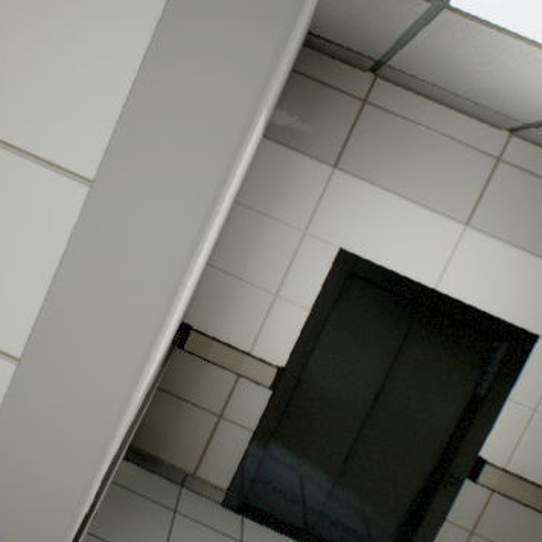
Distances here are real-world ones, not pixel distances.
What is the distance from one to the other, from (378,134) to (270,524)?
9.72ft

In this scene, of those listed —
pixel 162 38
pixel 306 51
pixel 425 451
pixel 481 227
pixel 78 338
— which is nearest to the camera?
pixel 162 38

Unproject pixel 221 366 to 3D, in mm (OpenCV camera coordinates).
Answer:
(-375, 669, 3604)

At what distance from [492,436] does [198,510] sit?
217 cm

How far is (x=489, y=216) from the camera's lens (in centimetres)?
353

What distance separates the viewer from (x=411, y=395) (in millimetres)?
3863

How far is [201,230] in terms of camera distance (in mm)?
1162

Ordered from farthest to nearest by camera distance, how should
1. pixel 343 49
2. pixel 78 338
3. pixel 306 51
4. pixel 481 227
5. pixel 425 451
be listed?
1. pixel 425 451
2. pixel 481 227
3. pixel 306 51
4. pixel 343 49
5. pixel 78 338

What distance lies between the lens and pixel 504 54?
7.50 ft

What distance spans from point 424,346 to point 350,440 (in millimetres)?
899

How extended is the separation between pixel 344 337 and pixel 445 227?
106cm

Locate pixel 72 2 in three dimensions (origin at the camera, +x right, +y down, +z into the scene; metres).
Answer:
(-0.48, -0.65, 1.08)

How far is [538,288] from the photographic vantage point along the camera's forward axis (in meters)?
3.63

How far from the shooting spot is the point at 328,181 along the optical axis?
3451 millimetres

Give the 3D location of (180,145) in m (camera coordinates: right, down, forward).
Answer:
(-0.22, -0.30, 1.12)

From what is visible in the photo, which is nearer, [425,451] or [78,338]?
[78,338]

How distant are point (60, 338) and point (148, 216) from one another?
381mm

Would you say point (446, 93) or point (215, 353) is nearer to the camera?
point (446, 93)

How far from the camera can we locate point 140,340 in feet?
3.94

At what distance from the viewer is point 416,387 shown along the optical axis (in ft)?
12.6

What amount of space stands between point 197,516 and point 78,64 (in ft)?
10.9

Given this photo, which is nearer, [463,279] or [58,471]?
[58,471]

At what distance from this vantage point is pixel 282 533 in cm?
386
